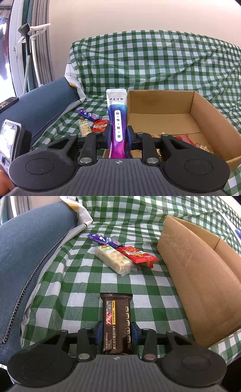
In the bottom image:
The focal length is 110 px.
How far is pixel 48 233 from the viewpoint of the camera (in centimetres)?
21.9

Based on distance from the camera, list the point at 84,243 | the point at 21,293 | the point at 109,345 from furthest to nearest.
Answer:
the point at 84,243 → the point at 21,293 → the point at 109,345

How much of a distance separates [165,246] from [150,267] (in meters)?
0.092

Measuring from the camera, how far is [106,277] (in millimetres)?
239

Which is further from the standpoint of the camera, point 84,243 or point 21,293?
point 84,243

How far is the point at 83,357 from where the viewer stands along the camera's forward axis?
0.190ft

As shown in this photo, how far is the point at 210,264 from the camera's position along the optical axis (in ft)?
0.399

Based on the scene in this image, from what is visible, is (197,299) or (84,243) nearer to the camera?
(197,299)

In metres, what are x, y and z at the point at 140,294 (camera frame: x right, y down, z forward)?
(0.046, -0.004, 0.217)

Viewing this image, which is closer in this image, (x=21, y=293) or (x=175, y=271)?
(x=21, y=293)

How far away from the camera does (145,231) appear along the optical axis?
1.426 ft

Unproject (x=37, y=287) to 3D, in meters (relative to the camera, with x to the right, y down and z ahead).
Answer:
(-0.166, -0.020, 0.189)

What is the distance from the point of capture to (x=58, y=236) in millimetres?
278

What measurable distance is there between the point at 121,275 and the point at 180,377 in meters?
0.224

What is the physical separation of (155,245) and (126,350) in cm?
36.8

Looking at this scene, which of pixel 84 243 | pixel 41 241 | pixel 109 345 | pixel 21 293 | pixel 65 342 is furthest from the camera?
pixel 84 243

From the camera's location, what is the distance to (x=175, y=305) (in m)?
0.207

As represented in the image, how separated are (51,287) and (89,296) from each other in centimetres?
7.5

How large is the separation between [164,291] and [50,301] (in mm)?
223

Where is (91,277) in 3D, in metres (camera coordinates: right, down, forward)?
(-0.056, -0.042, 0.235)

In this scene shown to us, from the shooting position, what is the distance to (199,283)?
0.509 ft

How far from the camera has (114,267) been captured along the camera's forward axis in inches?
9.73

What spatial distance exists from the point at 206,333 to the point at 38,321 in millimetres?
270
